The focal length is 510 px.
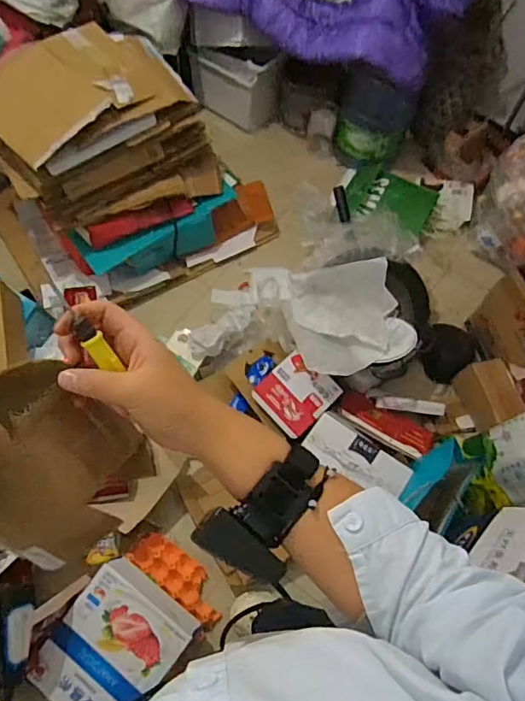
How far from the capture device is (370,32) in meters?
1.52

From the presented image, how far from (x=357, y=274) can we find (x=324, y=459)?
0.48 meters

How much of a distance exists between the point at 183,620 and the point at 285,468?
2.787 feet

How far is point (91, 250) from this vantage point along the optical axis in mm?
1436

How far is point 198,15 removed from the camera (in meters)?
1.74

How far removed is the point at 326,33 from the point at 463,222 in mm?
682

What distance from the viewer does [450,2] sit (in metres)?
1.51

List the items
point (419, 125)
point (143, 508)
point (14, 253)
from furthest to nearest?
point (419, 125)
point (14, 253)
point (143, 508)

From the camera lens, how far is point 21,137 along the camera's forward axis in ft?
4.24

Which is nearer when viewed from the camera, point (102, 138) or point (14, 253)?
point (102, 138)

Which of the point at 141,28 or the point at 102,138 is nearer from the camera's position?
the point at 102,138

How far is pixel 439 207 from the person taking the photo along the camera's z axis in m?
1.77

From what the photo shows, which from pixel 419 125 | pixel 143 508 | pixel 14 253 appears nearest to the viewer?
pixel 143 508

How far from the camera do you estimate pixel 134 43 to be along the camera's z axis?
1.39 meters

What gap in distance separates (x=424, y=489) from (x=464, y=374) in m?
0.42

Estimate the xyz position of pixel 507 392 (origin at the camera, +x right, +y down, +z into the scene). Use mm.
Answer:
(652, 121, 1351)

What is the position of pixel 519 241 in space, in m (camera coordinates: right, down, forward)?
(0.753, -0.305, 1.548)

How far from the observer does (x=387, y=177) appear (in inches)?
69.63

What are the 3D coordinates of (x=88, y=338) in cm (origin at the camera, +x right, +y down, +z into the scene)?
(-12.2, -0.6, 35.9)

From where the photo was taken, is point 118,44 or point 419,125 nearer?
point 118,44

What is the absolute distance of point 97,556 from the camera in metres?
1.18

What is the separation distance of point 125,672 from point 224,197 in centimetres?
128.7

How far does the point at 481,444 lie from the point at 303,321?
54.6 centimetres
